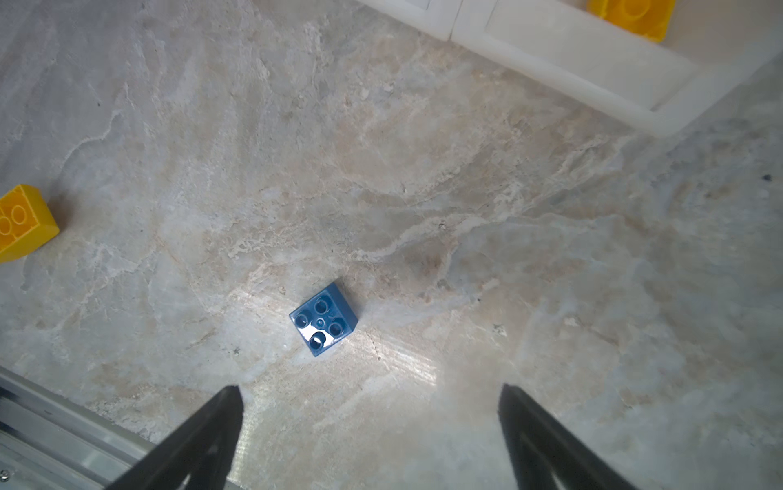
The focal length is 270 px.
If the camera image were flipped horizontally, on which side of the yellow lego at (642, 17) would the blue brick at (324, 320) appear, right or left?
Right.
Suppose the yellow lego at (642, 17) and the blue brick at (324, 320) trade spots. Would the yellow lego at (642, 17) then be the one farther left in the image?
Yes.
